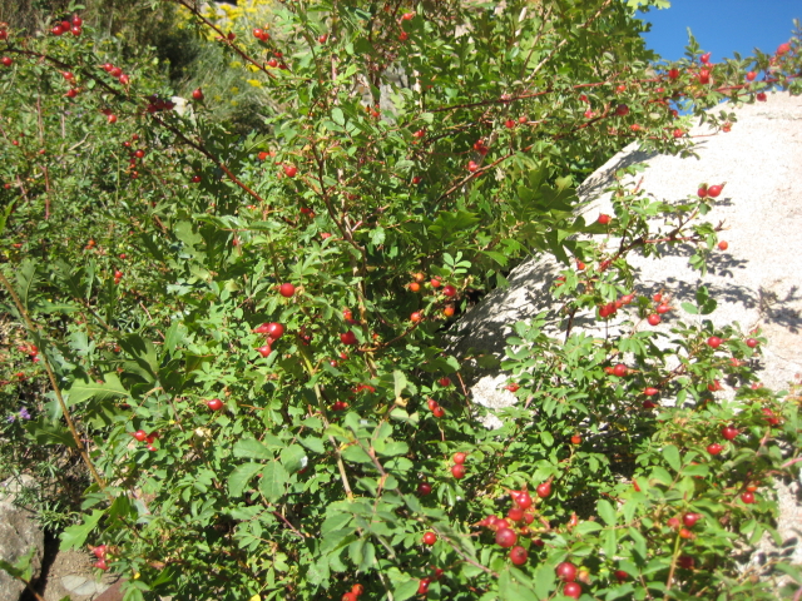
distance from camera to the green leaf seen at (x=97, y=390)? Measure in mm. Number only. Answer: 885
